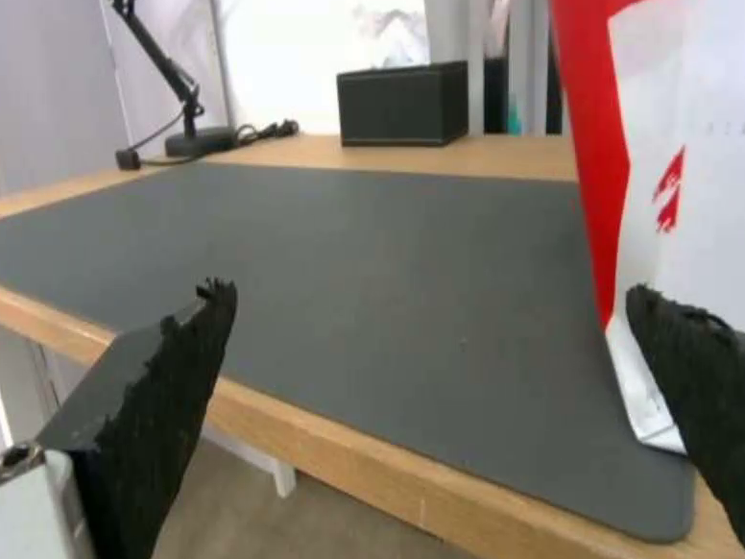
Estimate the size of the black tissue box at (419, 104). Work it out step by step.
Real size ~ 22.6 cm
Edges: (340, 111), (467, 101)
Size in pixels = sqrt((467 - 340)**2 + (111 - 101)**2) = 127 px
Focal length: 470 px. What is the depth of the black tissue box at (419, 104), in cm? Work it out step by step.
Depth = focal length * real size / size in pixels = 470 * 22.6 / 127 = 83.6 cm
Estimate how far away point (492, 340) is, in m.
0.305
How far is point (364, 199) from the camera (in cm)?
57.4
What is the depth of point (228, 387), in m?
0.297
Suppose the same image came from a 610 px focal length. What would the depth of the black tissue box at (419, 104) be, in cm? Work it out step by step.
Depth = focal length * real size / size in pixels = 610 * 22.6 / 127 = 108.6 cm
